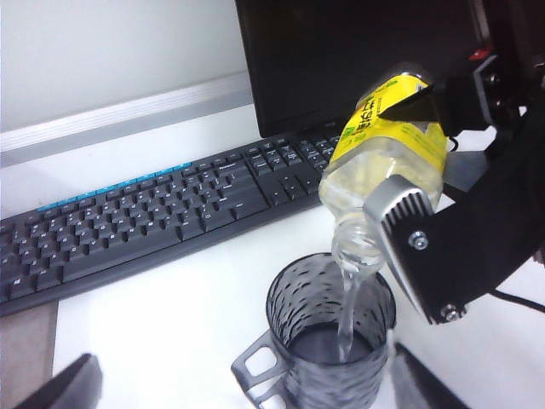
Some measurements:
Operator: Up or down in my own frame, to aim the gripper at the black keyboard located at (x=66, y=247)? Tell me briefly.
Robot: Go down.
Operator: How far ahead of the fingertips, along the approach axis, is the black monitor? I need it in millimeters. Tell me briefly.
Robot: 317 millimetres in the pointing direction.
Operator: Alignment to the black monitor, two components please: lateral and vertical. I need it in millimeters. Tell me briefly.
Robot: Correction is 41 millimetres to the right and 29 millimetres up.
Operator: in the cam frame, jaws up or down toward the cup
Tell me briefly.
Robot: Nudge it down.
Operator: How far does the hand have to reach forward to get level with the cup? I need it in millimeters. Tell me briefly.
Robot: Roughly 82 millimetres ahead of the tips.
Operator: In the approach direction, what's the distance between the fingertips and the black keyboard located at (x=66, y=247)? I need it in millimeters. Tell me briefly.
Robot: 259 millimetres from the fingertips.
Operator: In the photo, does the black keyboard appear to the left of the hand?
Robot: yes
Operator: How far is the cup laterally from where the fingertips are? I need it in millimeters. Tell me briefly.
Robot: Maybe 26 millimetres to the right.
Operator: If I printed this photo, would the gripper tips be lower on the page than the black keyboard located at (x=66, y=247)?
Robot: Yes.
